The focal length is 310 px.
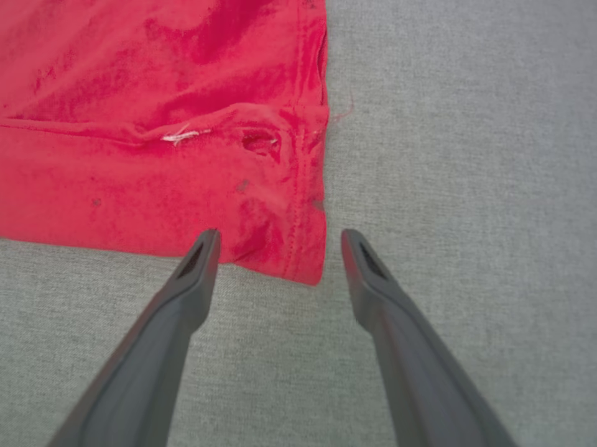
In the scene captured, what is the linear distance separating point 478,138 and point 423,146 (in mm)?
34

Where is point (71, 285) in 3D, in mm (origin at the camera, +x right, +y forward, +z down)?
(-116, 146, 32)

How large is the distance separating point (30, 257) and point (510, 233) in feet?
0.84

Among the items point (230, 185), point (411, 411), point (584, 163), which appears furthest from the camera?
point (584, 163)

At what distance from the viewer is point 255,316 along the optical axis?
149 mm

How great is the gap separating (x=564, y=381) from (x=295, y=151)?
17.7 cm

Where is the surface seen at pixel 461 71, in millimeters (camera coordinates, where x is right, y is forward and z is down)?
(101, 194, -95)

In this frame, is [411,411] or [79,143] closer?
[411,411]

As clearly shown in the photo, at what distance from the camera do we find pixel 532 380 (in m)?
0.15

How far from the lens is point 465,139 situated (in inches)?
7.12

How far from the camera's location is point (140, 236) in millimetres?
138

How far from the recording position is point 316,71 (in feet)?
0.58

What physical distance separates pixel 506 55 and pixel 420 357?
0.721 ft

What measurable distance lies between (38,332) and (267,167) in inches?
5.58

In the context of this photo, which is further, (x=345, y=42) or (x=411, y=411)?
(x=345, y=42)

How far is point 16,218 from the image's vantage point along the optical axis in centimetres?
13.2

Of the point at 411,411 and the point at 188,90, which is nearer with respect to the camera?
the point at 411,411

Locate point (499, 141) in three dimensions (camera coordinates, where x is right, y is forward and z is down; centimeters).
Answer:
(11.6, 18.3, -4.8)

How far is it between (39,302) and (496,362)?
9.12 inches

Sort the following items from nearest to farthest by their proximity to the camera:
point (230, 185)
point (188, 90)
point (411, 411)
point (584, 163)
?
point (411, 411) → point (230, 185) → point (188, 90) → point (584, 163)

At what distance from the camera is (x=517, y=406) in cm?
15.3

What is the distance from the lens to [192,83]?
0.539 ft

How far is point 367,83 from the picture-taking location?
0.18m
